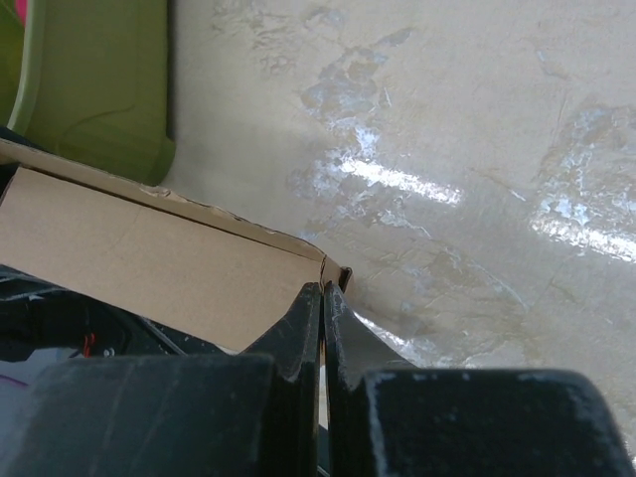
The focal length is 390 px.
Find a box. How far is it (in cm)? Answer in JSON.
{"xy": [175, 260], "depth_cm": 17.9}
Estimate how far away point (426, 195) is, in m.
0.300
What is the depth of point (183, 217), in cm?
18.4
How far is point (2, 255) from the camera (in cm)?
19.2
